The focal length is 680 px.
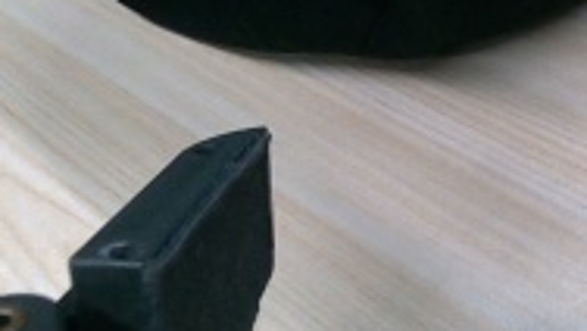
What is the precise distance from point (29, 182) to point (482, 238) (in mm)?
113

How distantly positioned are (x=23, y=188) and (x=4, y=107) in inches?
1.29

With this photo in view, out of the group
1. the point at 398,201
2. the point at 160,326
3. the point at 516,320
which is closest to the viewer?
the point at 160,326

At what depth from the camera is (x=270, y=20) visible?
0.565ft

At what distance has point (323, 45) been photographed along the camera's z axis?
0.173 metres

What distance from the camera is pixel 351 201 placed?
0.495 feet

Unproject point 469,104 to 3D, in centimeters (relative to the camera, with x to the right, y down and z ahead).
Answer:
(4.2, -1.4, 15.6)

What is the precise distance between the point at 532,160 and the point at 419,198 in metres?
0.026

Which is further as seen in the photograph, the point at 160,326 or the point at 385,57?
the point at 385,57

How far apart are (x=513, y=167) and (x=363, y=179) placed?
34 millimetres

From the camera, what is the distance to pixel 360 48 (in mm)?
168

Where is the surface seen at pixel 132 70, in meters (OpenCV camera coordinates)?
(-0.043, -0.027, 0.199)

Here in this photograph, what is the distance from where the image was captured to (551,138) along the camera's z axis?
0.472ft

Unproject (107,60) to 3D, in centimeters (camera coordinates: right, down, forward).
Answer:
(-5.1, -3.0, 20.4)

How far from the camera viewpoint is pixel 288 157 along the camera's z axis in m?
0.164

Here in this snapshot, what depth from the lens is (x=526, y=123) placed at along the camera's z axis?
0.486 ft

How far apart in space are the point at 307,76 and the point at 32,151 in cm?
7.2

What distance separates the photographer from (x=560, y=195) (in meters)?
0.135

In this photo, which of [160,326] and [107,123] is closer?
[160,326]

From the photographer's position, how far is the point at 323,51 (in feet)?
0.581

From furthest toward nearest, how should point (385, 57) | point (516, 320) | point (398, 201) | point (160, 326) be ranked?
point (385, 57) > point (398, 201) > point (516, 320) > point (160, 326)

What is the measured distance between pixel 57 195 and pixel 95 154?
0.50 inches

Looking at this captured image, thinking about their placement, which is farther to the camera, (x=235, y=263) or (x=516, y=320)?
(x=516, y=320)
